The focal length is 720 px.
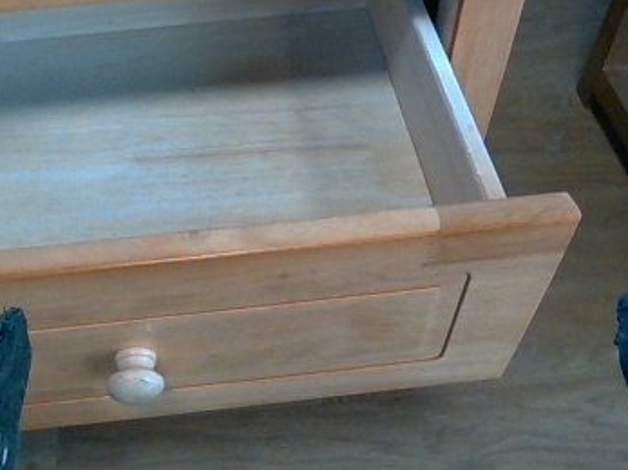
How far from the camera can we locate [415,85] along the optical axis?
1.416ft

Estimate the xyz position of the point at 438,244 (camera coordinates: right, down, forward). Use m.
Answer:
(0.049, 0.003, 0.291)

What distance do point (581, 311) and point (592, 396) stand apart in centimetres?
8.7

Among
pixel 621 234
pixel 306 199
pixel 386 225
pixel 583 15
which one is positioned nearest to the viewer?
pixel 386 225

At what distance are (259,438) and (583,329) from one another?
0.326 meters

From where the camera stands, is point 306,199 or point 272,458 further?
point 272,458

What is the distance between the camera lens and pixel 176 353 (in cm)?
33.1

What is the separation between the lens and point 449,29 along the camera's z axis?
1.373ft

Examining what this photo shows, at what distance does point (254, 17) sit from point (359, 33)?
0.265 ft

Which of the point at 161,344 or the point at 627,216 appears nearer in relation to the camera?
the point at 161,344

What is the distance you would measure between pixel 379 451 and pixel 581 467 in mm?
170

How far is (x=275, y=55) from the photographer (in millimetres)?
509

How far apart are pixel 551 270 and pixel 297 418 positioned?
1.294 feet

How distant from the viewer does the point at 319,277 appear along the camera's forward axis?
0.982 feet

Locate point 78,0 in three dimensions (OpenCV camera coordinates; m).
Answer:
(-0.121, -0.121, 0.354)

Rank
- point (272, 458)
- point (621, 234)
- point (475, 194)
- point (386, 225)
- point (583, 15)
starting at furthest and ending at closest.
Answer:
point (583, 15), point (621, 234), point (272, 458), point (475, 194), point (386, 225)

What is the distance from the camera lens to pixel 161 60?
504mm

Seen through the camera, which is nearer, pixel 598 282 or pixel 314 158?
pixel 314 158

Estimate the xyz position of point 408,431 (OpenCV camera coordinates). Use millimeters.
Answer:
(81, 171, 661)

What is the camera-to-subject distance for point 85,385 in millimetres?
346

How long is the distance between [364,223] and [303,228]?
0.079 feet

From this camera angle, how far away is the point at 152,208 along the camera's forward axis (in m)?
0.430

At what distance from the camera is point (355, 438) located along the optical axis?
0.656m
